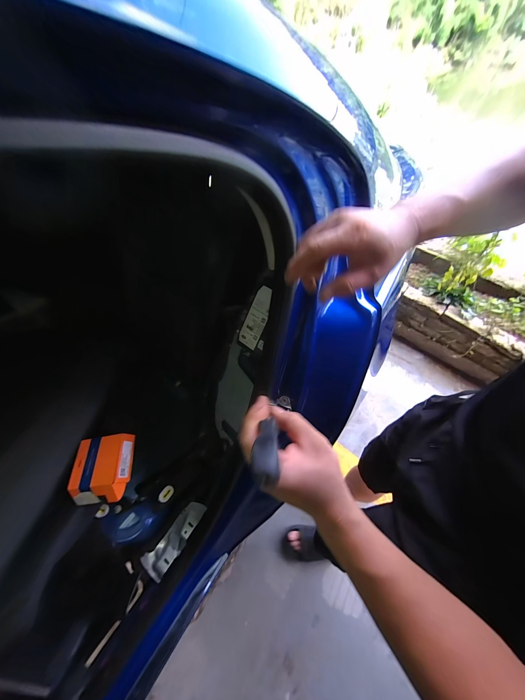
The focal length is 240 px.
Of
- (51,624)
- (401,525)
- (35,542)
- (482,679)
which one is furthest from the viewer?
(51,624)

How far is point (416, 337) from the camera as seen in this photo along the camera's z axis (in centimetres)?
149.5

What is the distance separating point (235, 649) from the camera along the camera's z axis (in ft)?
2.641

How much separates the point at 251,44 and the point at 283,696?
153.4cm

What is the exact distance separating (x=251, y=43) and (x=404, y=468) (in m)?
0.711

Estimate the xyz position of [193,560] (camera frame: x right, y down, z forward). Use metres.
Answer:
(-0.204, 0.626, 0.703)

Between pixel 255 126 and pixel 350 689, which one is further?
pixel 350 689

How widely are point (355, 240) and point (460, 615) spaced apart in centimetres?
36.2

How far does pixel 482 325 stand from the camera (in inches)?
50.79

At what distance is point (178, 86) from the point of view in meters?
0.174

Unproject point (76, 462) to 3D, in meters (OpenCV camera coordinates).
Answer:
(-0.441, 0.268, 0.561)

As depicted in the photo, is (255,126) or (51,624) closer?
(255,126)

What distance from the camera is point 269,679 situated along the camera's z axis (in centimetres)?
76.9

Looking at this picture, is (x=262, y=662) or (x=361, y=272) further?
(x=262, y=662)

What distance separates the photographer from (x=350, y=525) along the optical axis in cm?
22.5

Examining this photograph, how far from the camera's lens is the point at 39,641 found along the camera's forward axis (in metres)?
0.567

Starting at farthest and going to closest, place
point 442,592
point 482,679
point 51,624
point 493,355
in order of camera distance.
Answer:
point 493,355, point 51,624, point 442,592, point 482,679

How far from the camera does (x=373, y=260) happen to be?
236mm

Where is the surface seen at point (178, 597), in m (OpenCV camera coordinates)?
(-0.241, 0.712, 0.679)

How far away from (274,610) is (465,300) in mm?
1735

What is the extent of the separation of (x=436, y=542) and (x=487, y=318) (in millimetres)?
1427

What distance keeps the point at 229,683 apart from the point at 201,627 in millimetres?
166

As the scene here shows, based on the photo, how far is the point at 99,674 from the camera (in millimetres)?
566
